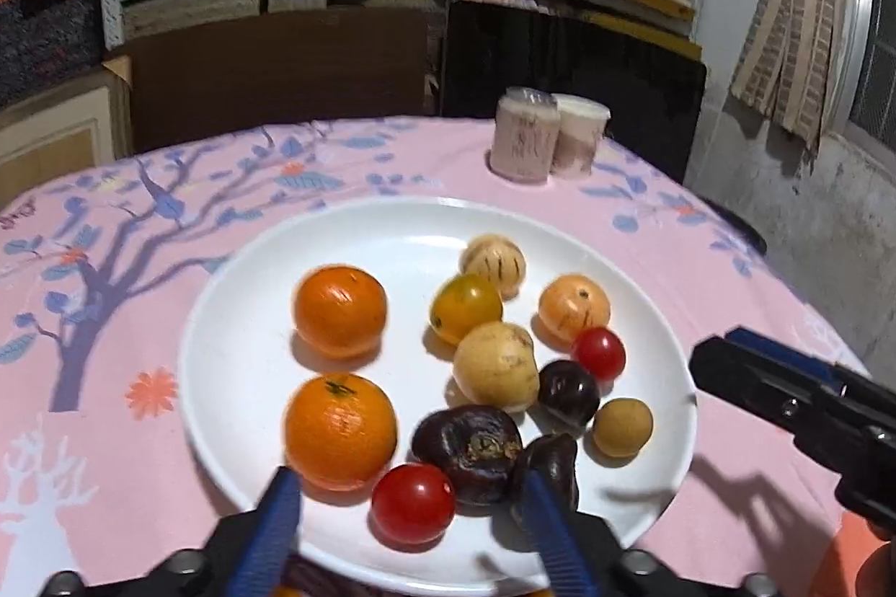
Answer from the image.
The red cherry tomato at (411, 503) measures 2.9 cm across.
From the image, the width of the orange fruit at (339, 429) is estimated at 4.2 cm.
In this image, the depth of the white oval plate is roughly 21.0 cm.
